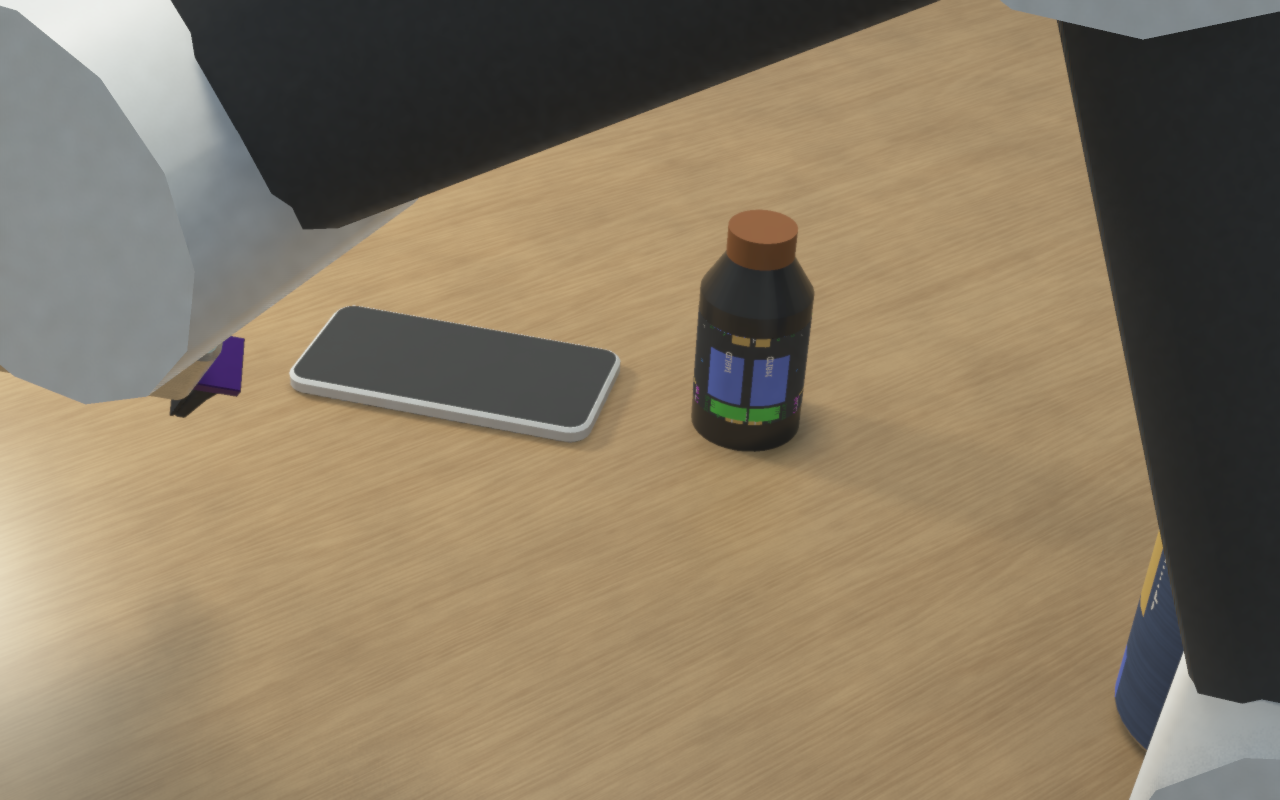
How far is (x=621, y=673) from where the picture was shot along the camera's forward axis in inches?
25.05

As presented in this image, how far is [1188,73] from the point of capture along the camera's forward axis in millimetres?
313

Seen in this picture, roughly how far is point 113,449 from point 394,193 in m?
0.38

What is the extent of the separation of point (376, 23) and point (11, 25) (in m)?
0.08

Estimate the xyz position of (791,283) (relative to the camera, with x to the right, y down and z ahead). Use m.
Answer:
(0.065, -0.050, 0.719)

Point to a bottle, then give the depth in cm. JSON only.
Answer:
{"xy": [752, 337], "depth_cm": 72.0}

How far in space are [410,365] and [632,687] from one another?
0.740 ft

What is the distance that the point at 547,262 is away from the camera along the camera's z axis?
886 millimetres

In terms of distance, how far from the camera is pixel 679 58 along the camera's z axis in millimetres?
356

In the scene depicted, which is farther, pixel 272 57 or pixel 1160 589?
pixel 1160 589

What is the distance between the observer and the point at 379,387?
2.529 ft

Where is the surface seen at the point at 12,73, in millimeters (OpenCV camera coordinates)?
(-141, -73, 376)

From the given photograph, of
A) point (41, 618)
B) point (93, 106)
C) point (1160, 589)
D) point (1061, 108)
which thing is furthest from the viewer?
point (1061, 108)

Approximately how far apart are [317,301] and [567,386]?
0.15 meters

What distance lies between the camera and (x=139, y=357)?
40.6 cm

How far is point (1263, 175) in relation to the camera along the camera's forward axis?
1.037ft

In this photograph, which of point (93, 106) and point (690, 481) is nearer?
point (93, 106)

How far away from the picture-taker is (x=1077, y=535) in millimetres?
716
